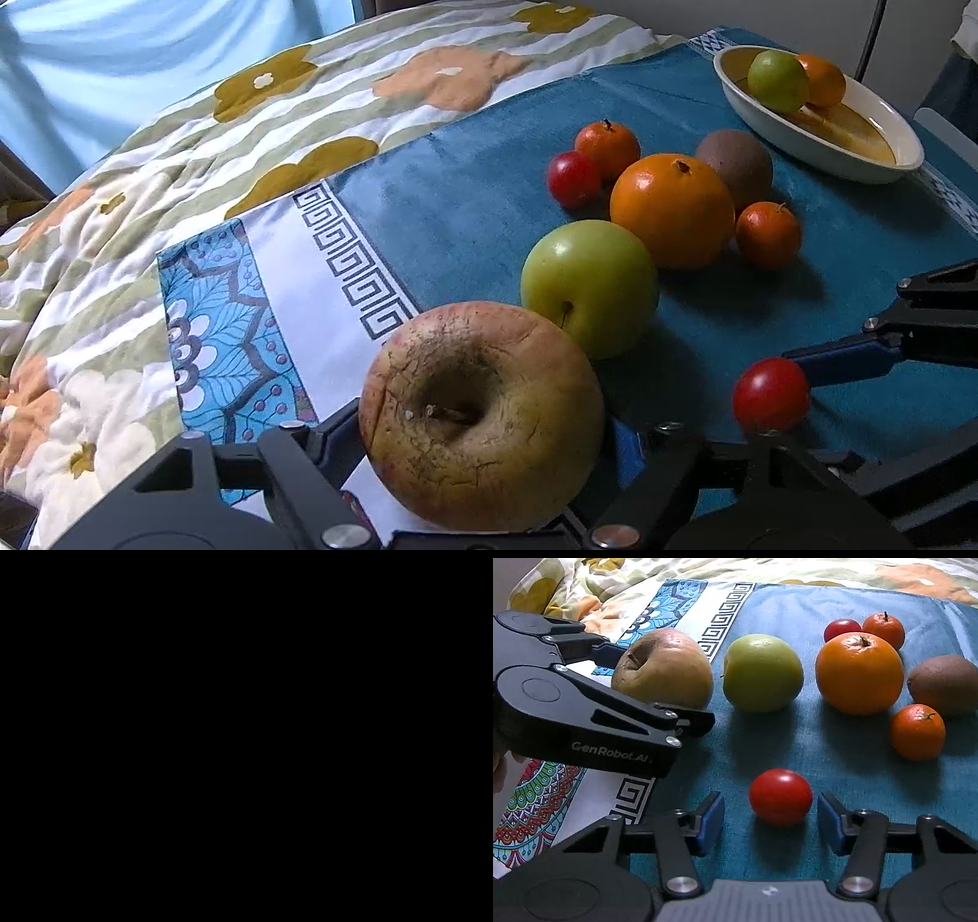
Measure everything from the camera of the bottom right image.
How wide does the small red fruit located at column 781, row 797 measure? Approximately 3.3 cm.
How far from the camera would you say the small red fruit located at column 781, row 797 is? Approximately 14.5 cm.
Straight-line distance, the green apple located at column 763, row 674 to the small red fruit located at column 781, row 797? Approximately 7.9 cm.
